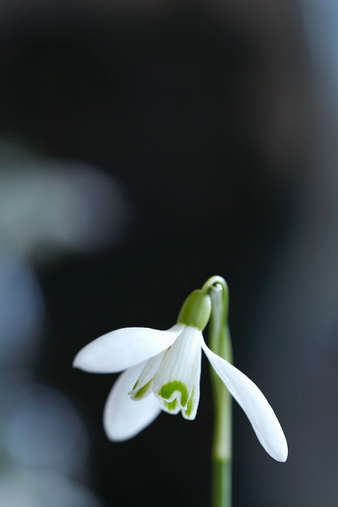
the inner petal with green marking at (175, 392)–the outer white petal at (252, 405) distance: 13 millimetres
distance camera to the white flower at (171, 377): 111 millimetres
Euclidean point (221, 332)–the white flower at (171, 377): 11 millimetres
measured depth of the outer white petal at (252, 405): 104 millimetres
distance from camera to the inner petal with green marking at (175, 392): 111 millimetres
farther of point (139, 409) and point (161, 381): point (139, 409)
sensor-to-point (221, 332) distance: 116 millimetres
